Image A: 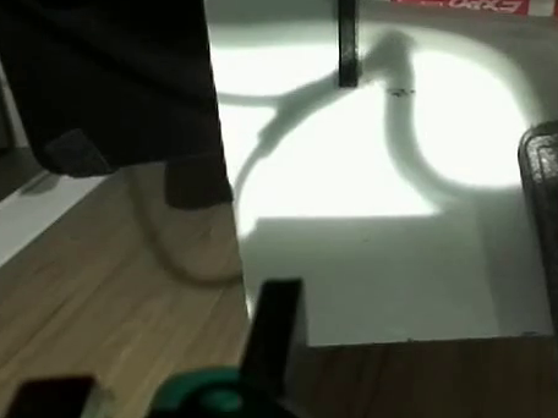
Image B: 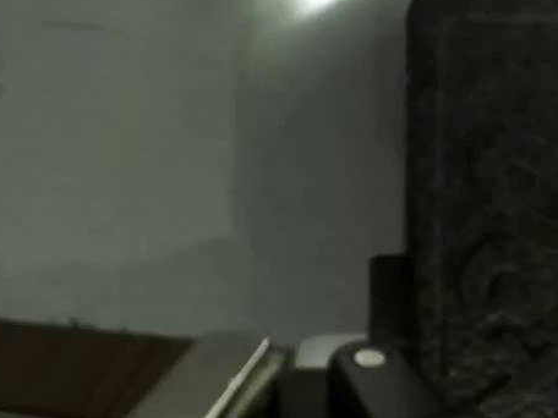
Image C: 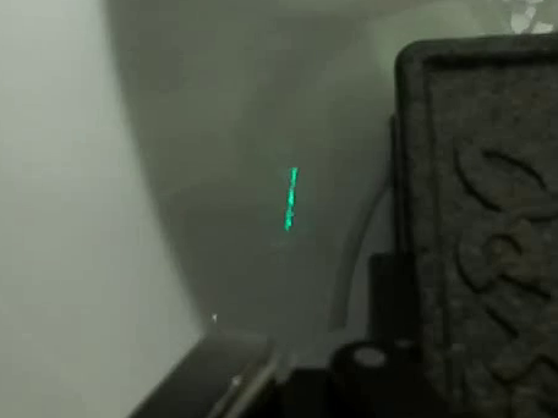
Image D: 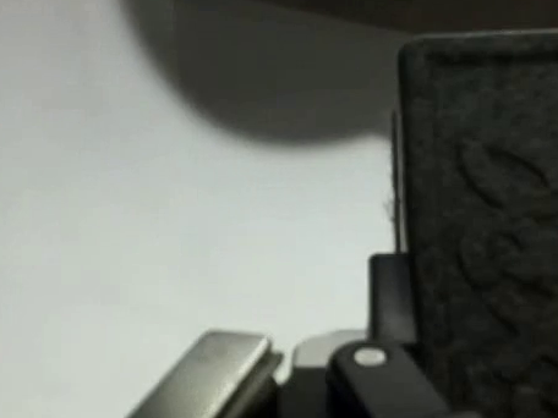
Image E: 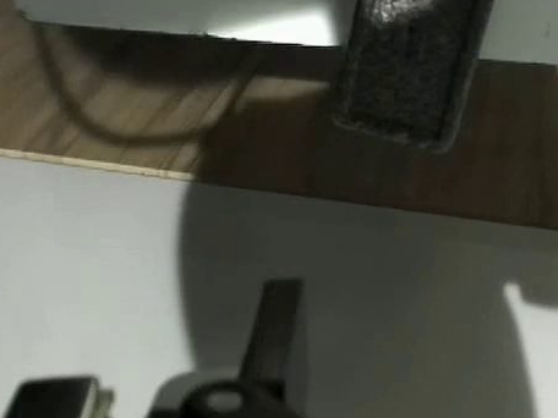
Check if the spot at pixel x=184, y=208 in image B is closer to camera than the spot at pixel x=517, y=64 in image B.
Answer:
No
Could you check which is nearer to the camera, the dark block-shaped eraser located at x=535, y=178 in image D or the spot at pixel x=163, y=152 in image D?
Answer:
dark block-shaped eraser located at x=535, y=178 in image D
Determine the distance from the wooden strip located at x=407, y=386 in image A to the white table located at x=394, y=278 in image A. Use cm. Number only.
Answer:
29.1
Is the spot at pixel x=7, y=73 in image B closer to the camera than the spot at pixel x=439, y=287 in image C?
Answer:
No
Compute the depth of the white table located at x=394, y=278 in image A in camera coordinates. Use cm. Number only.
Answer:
46.1
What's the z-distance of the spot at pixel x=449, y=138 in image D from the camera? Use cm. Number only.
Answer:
16.7
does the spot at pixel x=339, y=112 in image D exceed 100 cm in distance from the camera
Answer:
No
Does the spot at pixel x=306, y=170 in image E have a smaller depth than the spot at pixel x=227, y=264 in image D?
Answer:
No
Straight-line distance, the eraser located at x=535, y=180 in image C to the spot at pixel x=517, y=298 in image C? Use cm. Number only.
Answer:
2.4
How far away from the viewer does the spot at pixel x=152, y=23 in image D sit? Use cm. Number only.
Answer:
59.6
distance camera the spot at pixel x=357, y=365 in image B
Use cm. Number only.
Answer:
12.1
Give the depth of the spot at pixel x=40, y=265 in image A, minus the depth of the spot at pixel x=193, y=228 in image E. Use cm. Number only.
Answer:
54.7
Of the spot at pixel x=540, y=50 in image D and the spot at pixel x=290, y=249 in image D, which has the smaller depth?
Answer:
spot at pixel x=540, y=50 in image D
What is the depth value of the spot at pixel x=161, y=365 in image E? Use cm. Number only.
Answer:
46.9
